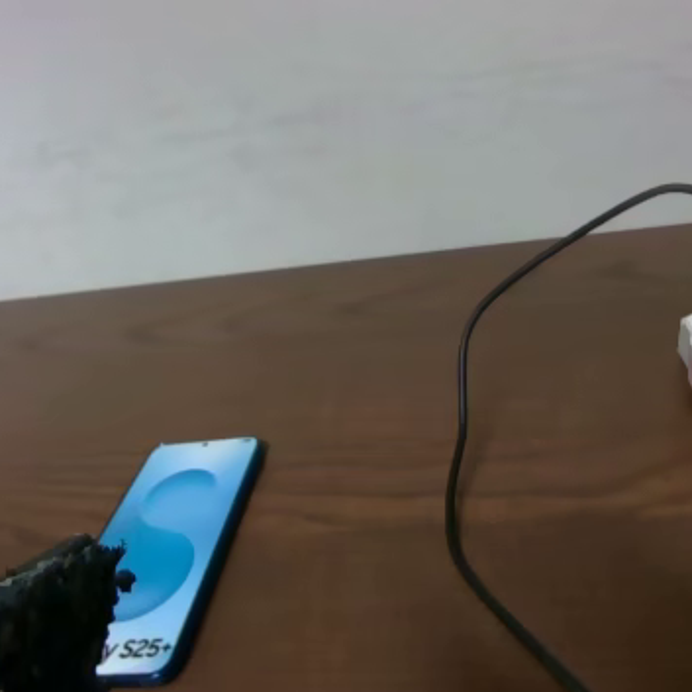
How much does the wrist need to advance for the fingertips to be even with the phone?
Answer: 207 millimetres more.
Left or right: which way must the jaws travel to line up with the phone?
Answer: Left, judging by the image.
